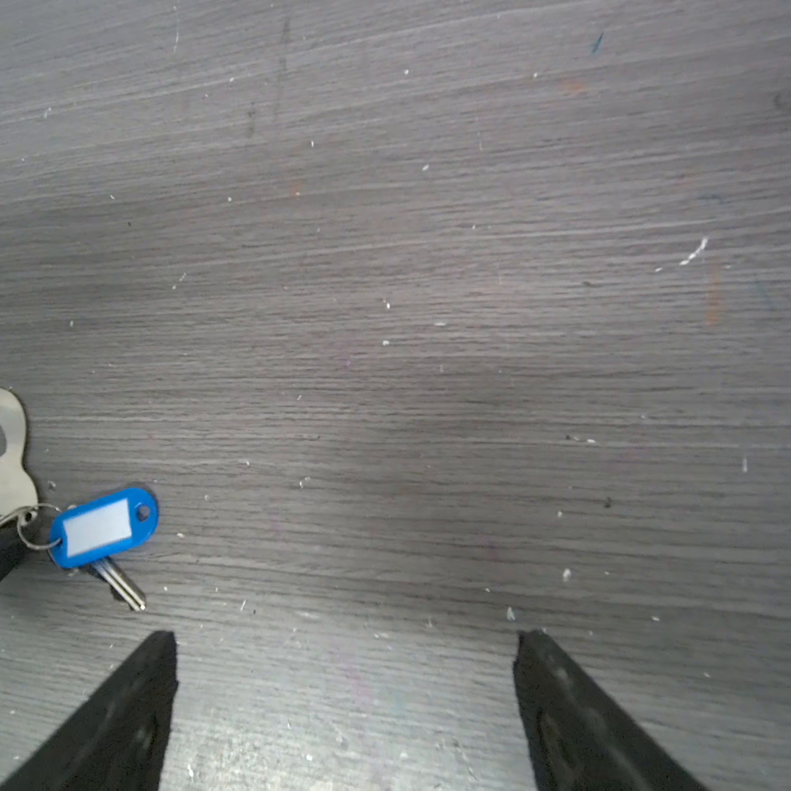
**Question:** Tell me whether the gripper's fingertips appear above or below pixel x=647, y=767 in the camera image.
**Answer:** above

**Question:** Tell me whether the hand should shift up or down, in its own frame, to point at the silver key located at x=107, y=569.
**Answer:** down

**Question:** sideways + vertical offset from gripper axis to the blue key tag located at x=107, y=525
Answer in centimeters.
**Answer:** 9.6 centimeters left; 3.6 centimeters down

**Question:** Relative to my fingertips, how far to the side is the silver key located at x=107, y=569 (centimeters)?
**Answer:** 9.6 centimeters left

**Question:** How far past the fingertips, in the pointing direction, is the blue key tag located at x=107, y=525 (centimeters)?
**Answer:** 7.8 centimeters

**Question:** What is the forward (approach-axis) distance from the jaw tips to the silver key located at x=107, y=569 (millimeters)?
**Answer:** 71 millimeters

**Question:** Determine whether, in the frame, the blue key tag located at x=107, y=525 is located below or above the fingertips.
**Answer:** above

